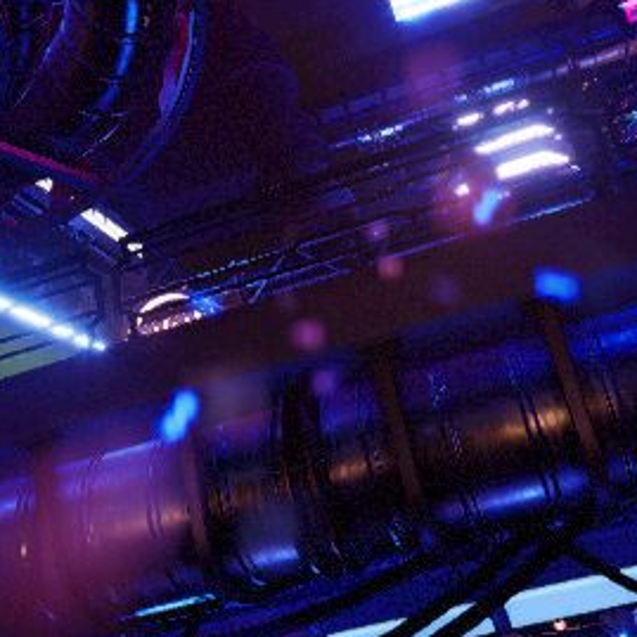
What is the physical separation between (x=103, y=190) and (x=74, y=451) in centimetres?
455

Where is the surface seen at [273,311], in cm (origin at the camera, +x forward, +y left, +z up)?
(711, 40, 7)

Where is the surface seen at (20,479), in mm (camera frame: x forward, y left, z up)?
(8146, 3091, -1671)

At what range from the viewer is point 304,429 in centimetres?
699

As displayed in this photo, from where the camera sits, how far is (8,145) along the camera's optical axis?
34.2ft

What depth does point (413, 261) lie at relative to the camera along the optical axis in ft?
22.4

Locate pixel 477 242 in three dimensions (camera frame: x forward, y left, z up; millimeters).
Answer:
(6714, -1440, 686)

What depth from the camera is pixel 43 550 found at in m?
7.29

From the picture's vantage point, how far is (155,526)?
23.6ft

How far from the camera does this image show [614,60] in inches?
2224

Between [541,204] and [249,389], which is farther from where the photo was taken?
[541,204]

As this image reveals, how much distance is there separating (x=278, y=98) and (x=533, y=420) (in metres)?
49.5

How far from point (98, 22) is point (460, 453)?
266 inches

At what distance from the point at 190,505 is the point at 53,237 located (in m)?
22.1

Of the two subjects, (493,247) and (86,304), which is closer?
(493,247)

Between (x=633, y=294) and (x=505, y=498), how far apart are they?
8.01ft

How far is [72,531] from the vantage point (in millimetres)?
7425

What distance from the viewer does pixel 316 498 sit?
6764 mm

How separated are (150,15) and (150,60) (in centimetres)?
86

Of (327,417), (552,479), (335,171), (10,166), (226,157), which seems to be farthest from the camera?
(226,157)

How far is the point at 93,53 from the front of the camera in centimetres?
975

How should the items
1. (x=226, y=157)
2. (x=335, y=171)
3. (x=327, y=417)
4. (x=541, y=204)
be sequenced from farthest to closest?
1. (x=226, y=157)
2. (x=541, y=204)
3. (x=335, y=171)
4. (x=327, y=417)

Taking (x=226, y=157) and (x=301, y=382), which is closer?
(x=301, y=382)
